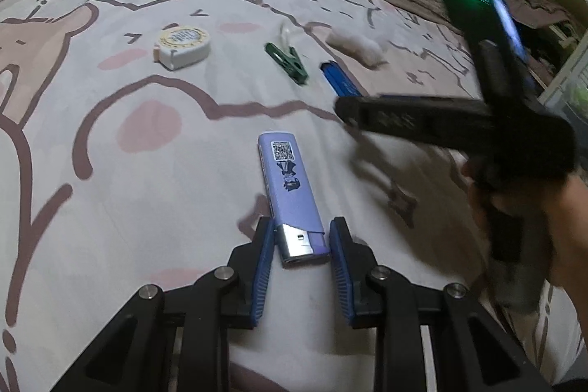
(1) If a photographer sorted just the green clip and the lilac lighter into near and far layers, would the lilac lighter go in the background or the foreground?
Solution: the foreground
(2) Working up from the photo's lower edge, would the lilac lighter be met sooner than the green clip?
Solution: yes
